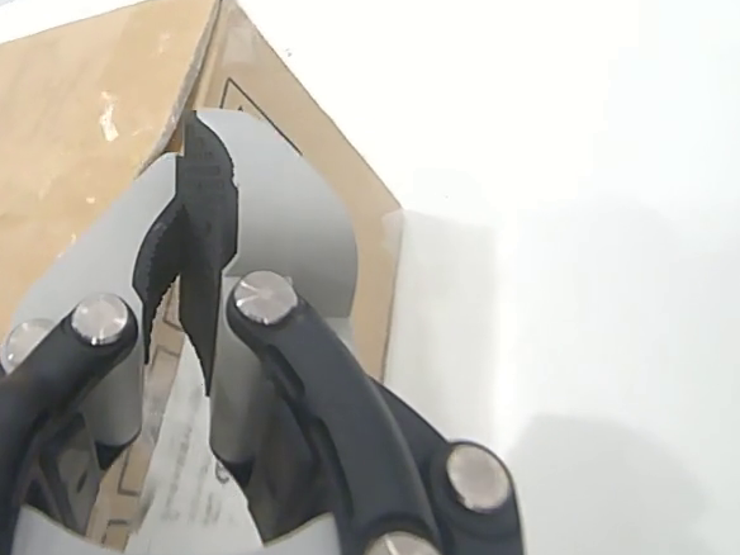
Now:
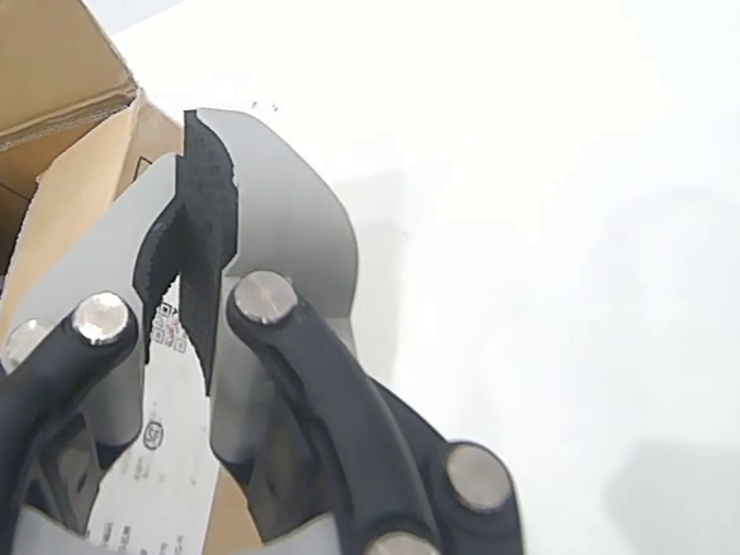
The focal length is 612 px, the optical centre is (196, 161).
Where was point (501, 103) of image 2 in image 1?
[552, 49]
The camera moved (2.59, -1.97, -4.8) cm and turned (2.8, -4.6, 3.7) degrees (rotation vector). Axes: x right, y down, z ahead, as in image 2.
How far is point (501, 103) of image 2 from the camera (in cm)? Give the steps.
Same point in image 1: (552, 49)
Lens distortion: too large to triangulate
Depth ≈ 31.6 cm
